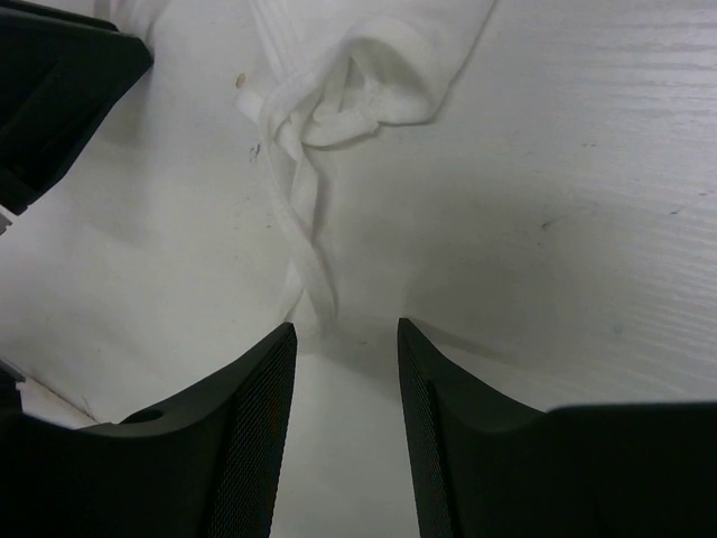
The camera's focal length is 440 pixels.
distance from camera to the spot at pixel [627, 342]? 11.7 centimeters
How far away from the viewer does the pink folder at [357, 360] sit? I'd need a view that shows the pink folder, and this one doesn't.
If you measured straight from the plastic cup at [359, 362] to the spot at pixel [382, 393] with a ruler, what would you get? This photo doesn't show any plastic cup.
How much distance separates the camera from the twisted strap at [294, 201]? 16.3 centimeters
